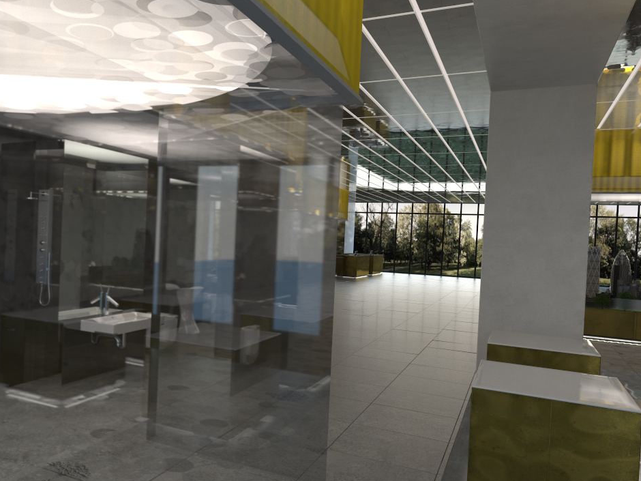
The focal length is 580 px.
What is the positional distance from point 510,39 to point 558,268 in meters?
4.45

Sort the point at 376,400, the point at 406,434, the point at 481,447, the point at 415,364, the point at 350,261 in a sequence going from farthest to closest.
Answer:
the point at 350,261 > the point at 415,364 > the point at 376,400 > the point at 406,434 > the point at 481,447

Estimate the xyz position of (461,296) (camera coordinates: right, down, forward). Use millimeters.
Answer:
(6689, 2773, 31330)

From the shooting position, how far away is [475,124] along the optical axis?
1793cm

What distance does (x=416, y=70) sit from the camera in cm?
1236

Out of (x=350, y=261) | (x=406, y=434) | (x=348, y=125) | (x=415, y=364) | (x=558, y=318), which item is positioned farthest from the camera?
(x=350, y=261)

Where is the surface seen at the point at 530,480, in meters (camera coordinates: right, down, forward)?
(1.83, 2.19, 5.92)

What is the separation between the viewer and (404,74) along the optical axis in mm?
12584

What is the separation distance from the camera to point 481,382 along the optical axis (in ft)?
20.5

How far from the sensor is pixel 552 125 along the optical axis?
11674 mm

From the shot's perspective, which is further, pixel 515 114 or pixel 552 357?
pixel 515 114

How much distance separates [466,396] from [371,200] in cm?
3996

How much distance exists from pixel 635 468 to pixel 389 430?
3.03 metres

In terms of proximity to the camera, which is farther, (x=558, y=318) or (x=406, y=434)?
(x=558, y=318)

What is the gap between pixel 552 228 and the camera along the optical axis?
11.7 m

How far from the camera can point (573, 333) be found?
11.5 meters

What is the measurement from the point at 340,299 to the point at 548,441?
65.2 ft

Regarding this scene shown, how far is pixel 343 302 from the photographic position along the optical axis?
24358 millimetres

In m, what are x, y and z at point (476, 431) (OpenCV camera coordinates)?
(1.42, 1.82, 6.05)

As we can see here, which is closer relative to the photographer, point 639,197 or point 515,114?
point 515,114

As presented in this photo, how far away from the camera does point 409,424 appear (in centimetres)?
854

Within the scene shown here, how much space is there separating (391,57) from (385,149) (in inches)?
445

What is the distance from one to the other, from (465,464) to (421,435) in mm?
947
